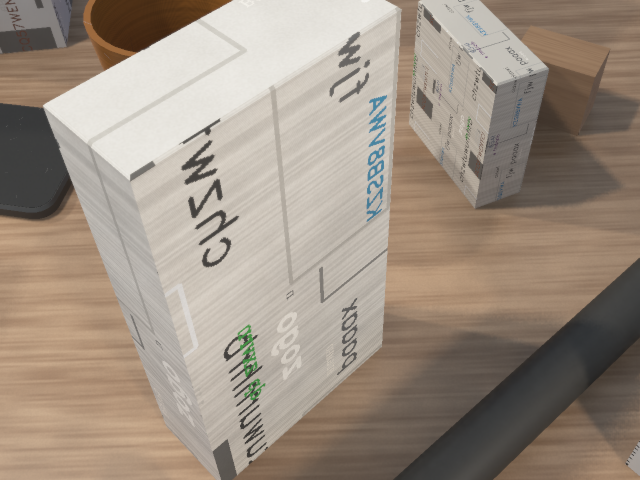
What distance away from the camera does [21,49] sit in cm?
49.8

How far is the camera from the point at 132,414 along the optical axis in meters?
0.34

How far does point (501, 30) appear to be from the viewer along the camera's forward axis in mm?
367

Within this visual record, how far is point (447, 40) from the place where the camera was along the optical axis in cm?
37.1

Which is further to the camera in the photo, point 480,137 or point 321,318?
point 480,137

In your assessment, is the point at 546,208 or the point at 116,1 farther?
the point at 546,208

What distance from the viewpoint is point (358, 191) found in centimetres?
26.0

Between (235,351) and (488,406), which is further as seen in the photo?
(488,406)

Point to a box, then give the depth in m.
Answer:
[244,209], 0.219 m

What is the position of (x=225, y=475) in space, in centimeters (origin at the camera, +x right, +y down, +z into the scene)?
(-3.7, 9.1, 30.9)

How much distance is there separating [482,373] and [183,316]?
16.4 cm

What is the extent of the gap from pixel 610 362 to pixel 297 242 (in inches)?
6.19

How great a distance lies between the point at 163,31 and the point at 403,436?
22.3 centimetres

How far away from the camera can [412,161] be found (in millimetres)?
428

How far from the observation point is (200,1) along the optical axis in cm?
37.9

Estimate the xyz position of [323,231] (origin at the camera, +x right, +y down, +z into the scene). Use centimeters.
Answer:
(0.1, -0.3, 25.8)

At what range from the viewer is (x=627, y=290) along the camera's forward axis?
0.34 meters

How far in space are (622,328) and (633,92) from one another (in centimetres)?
18.7
